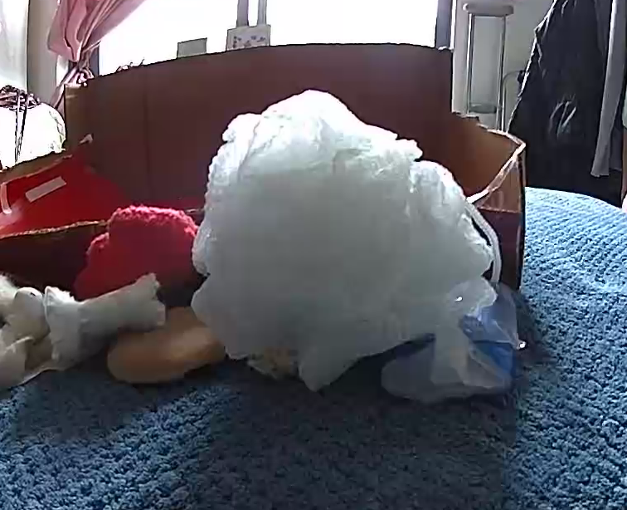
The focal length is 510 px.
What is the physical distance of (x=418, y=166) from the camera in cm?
14.6

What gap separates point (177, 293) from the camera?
0.208 meters

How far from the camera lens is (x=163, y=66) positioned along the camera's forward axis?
18.17 inches

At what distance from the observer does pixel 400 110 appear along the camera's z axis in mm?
456

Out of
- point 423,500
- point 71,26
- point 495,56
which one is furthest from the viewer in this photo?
point 71,26

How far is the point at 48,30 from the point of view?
6.450 ft

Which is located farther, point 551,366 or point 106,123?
point 106,123

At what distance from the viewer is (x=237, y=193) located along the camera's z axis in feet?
0.475

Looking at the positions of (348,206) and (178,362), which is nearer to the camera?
(348,206)

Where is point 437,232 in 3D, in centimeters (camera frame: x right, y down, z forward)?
(3.5, -0.7, 14.1)

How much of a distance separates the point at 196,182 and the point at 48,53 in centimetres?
209.4

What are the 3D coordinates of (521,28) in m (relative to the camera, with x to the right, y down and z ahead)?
(0.743, -0.931, 1.747)

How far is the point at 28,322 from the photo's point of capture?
19.0 centimetres

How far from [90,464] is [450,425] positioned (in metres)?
0.106

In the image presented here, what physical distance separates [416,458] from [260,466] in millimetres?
42

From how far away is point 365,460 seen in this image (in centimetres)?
12.3

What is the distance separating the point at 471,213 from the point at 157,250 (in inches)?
4.71

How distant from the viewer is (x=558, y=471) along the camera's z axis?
111 millimetres

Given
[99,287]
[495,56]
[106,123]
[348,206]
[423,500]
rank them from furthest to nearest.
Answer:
[495,56], [106,123], [99,287], [348,206], [423,500]

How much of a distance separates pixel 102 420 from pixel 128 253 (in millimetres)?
73

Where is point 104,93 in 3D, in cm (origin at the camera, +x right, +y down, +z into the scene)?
(-21.6, -17.3, 47.4)

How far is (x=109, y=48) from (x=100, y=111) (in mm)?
1975

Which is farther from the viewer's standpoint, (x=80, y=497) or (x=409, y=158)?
(x=409, y=158)
